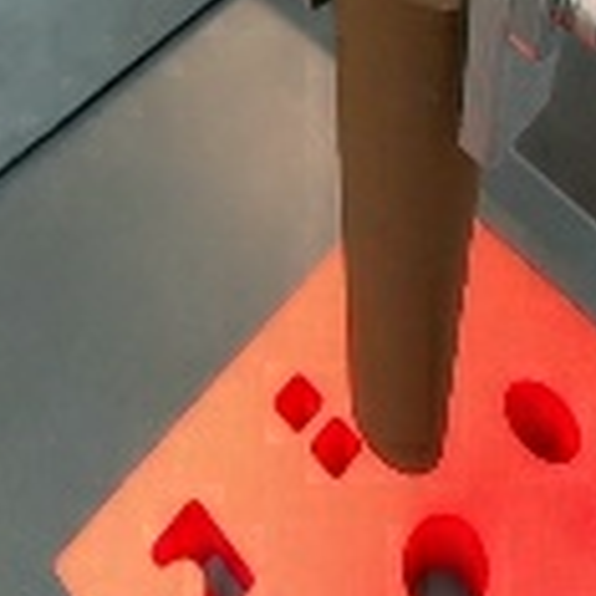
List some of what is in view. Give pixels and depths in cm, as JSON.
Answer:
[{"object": "peg", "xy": [399, 185], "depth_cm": 15.8}]

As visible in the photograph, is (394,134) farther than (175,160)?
No

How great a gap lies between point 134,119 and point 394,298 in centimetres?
37.4

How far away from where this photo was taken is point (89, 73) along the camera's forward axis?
53.2 centimetres

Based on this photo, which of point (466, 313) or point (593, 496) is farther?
point (466, 313)

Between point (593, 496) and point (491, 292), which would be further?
point (491, 292)

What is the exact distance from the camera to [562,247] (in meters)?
0.452

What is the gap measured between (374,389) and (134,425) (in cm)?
23.9

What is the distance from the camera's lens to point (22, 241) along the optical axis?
0.492 metres

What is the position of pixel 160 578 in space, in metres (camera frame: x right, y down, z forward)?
(-0.056, 0.086, 0.344)

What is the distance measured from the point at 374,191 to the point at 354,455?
225 mm

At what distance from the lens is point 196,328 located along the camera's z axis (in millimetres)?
454

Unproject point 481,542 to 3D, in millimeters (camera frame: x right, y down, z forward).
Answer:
(78, 77, 337)

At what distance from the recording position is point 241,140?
0.510 metres

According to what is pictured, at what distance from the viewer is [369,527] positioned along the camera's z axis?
1.128 ft

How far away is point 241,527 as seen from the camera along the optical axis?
35.0 centimetres

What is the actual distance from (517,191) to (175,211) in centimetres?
20.8

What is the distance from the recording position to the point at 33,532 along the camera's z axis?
1.357 feet
